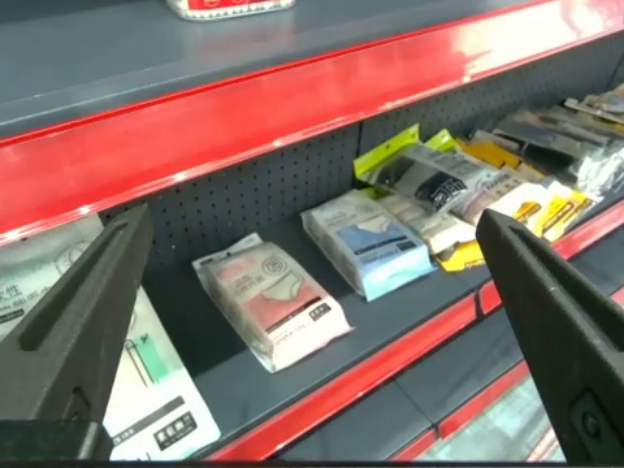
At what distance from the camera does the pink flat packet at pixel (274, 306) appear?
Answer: 0.581 m.
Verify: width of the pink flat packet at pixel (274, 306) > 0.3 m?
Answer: No.
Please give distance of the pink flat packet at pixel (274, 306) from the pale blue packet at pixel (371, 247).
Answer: 0.176 m.
